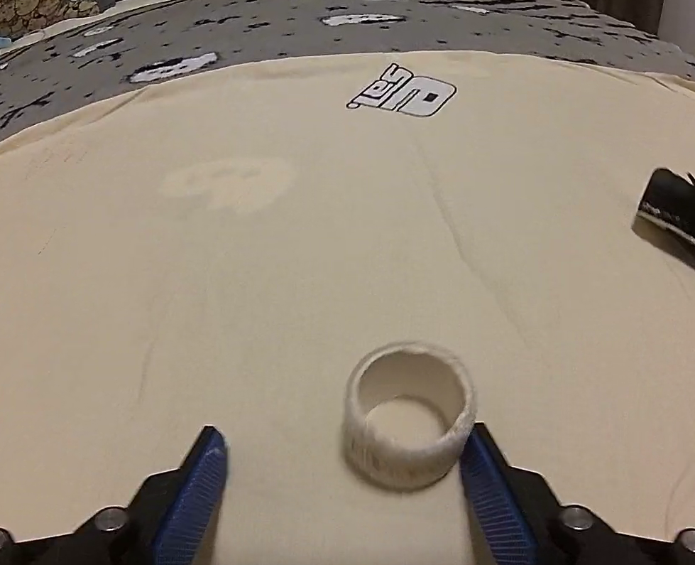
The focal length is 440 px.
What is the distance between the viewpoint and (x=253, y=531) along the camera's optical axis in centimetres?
10.1

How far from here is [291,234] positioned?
0.604ft

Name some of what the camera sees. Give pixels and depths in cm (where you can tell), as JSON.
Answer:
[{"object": "white tape ring", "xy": [410, 418]}, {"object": "grey patterned bedspread", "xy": [273, 20], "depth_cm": 47.4}]

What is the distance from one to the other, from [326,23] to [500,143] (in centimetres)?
32.7

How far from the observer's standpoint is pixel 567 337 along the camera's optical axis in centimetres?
14.2

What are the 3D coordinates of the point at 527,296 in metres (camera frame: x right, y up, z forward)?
(0.068, -0.004, 0.155)

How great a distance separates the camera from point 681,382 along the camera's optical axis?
12.5 cm

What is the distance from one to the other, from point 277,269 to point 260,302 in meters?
0.017

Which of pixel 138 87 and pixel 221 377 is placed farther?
pixel 138 87

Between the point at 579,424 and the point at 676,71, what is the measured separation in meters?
0.577

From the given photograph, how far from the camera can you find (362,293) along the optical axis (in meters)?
0.159

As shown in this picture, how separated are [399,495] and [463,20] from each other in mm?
549

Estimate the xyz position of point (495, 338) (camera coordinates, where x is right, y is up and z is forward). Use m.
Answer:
(0.051, -0.019, 0.143)

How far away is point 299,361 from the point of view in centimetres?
14.0

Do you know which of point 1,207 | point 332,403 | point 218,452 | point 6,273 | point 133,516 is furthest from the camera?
point 1,207

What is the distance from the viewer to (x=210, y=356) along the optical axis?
14.3cm

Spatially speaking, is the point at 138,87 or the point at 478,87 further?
the point at 138,87

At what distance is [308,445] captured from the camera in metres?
0.119
